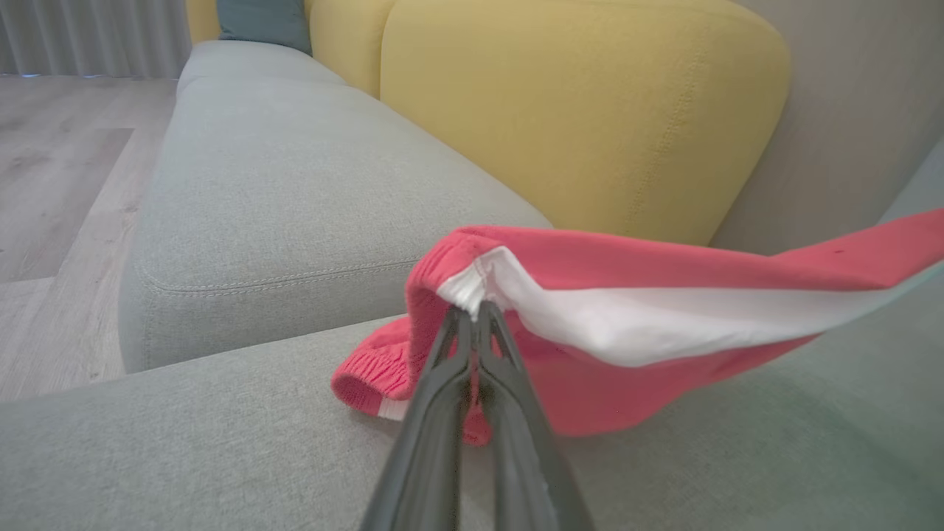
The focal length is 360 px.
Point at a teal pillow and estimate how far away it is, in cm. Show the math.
Location: (263, 21)
Edge pixels: (221, 27), (307, 27)
Apparent span = 307 − 221 = 86 px
Actual span ≈ 43.5 cm
Depth = focal length × actual span ÷ apparent span = 360 × 43.5 ÷ 86 = 182.1 cm
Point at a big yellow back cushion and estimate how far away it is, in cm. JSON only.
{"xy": [608, 100], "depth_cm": 52.3}
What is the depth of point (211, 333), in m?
0.33
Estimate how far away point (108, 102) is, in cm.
182.5
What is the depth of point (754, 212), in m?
0.66
